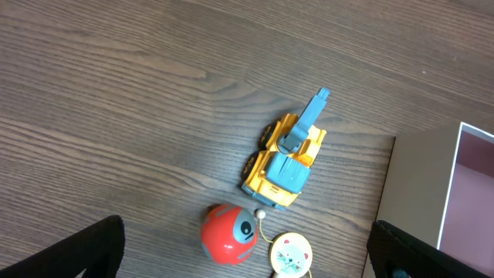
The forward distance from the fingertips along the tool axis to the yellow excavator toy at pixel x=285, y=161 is 13 centimetres.
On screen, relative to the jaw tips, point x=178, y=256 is lower.
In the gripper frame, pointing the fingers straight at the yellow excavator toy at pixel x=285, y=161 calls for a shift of 4 centimetres to the right and 5 centimetres down.
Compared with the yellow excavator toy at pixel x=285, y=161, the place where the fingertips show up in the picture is lower.
